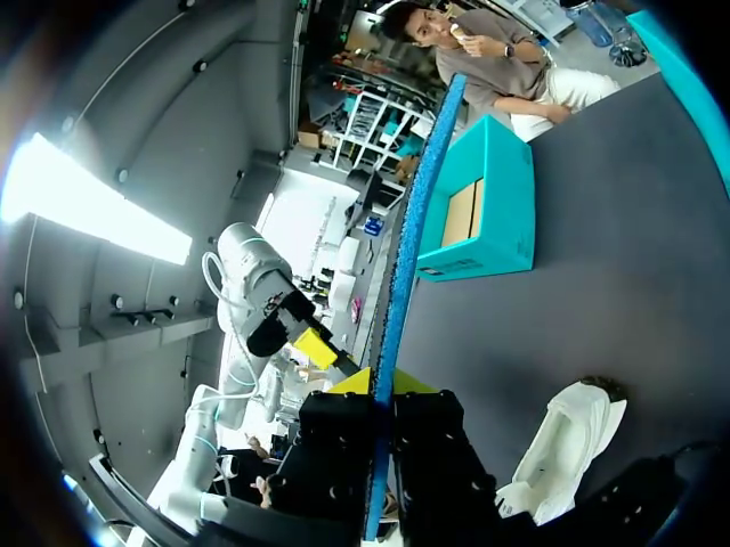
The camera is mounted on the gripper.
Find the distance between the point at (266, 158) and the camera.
14.0 feet.
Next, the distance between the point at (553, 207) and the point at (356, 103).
11.0 feet.
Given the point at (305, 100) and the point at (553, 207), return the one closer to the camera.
The point at (553, 207).
